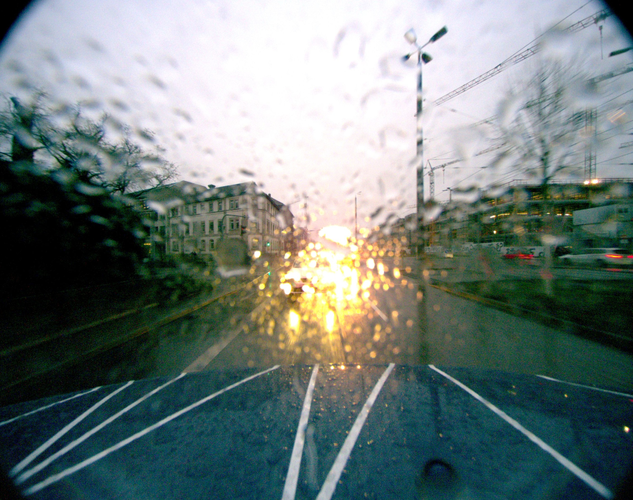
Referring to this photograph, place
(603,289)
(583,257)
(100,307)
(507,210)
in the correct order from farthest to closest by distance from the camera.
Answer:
(507,210), (583,257), (603,289), (100,307)

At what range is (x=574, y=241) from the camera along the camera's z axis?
41.7 m

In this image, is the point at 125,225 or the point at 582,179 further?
the point at 582,179

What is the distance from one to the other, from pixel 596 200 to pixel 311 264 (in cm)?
7783

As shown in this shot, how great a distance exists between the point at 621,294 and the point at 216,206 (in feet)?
159

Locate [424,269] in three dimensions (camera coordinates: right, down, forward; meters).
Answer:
(5.66, 0.92, 11.81)

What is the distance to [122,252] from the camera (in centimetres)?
599

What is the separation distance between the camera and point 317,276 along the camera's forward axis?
24.7 feet

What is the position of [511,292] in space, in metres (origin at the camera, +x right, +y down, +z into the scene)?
(6.79, 1.42, 7.81)

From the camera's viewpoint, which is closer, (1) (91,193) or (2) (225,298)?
(1) (91,193)

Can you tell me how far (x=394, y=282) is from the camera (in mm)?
10855

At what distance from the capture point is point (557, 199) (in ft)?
167

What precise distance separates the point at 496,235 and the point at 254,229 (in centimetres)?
5943

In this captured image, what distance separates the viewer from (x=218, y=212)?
43784 mm

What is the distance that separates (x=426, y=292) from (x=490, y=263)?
37.6 ft

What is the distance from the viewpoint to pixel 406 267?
1709 centimetres

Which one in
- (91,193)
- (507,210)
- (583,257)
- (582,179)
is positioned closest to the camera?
(91,193)

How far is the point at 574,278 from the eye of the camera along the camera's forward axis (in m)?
10.3

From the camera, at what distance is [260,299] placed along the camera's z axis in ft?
26.8

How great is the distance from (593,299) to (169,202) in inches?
1400

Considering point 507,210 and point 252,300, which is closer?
point 252,300

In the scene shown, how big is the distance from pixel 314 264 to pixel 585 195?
76979mm

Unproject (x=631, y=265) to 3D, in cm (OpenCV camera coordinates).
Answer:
(2427, 103, 1721)
